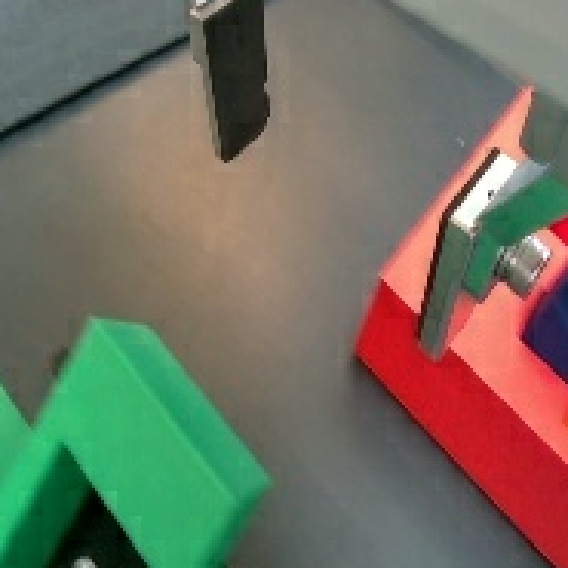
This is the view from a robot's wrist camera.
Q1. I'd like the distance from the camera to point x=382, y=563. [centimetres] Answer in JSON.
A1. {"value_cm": 21.6}

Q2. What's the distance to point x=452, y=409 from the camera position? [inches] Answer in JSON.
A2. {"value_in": 9.0}

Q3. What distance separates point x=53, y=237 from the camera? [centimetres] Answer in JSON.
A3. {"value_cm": 27.2}

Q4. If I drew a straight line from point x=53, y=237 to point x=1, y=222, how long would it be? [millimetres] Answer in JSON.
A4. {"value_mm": 29}

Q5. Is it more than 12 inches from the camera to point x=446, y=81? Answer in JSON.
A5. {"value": true}

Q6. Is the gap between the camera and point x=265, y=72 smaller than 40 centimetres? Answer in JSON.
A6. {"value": true}

